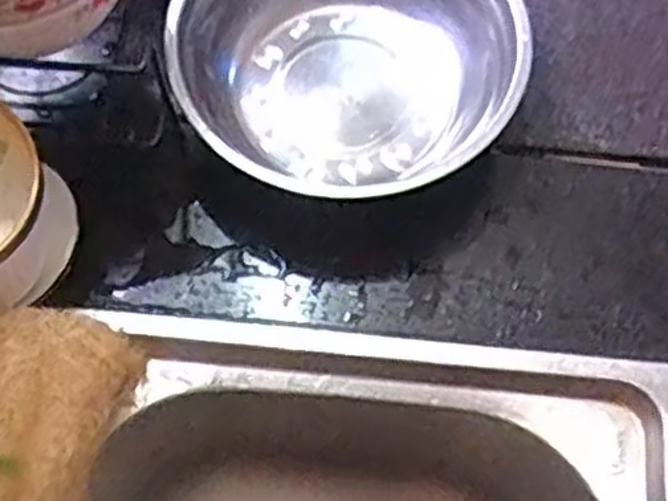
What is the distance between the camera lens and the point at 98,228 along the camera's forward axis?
0.536m

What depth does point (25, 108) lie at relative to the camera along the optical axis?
53.5 cm

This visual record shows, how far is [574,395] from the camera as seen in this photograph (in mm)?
510

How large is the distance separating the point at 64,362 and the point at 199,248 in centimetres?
11.6

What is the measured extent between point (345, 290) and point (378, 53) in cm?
16.4

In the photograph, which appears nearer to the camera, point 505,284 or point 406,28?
point 505,284

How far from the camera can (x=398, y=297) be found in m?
0.527

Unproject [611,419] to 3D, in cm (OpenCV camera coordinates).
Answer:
(15.6, 9.5, 50.6)

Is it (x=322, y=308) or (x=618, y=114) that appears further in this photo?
(x=618, y=114)

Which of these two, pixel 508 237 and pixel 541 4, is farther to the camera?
pixel 541 4

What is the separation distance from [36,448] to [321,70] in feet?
0.977

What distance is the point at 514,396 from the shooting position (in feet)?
1.681

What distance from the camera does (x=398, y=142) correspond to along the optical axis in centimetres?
56.6

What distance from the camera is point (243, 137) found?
1.831ft

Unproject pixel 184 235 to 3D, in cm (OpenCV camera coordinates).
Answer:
(-9.0, -0.9, 54.5)

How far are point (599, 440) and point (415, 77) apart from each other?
24.8 centimetres

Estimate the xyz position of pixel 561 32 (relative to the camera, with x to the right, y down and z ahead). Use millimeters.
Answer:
(146, -139, 605)

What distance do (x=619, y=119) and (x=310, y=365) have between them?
0.250 m

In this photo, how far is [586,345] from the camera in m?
0.520

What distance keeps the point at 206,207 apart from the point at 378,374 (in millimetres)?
145

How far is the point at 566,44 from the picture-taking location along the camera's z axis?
0.600 meters
